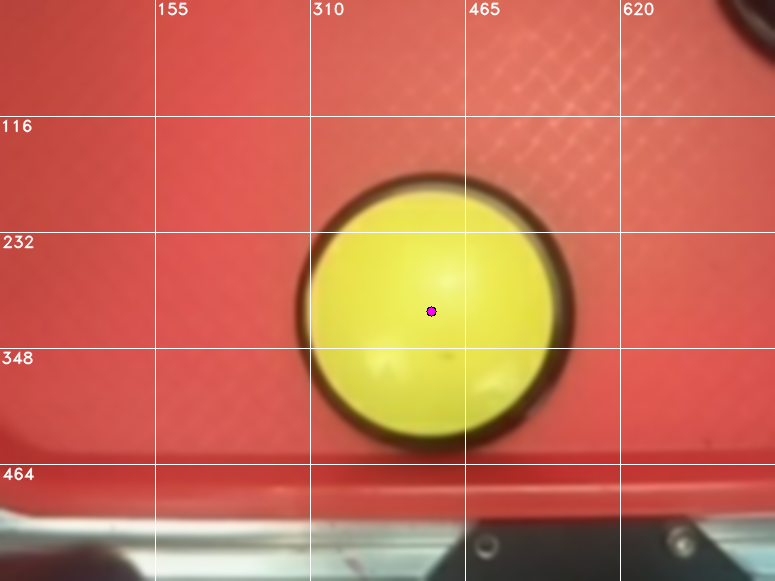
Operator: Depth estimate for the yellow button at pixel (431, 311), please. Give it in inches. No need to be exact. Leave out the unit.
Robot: 10
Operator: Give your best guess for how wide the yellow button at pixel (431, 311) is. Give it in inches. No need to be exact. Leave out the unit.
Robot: 3
